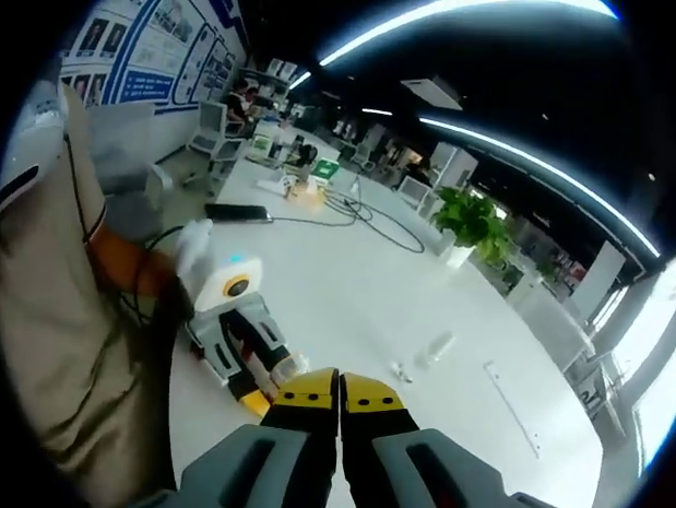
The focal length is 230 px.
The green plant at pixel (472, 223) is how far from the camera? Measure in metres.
Approximately 0.725 metres.
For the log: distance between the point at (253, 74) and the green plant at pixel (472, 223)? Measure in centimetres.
Approximately 504.0 centimetres.
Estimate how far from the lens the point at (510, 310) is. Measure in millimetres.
Approximately 828 millimetres.
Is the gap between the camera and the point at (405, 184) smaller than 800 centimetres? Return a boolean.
True
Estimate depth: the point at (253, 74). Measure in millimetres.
Approximately 3486 millimetres.
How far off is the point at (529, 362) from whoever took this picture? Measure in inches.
Approximately 19.9 inches.
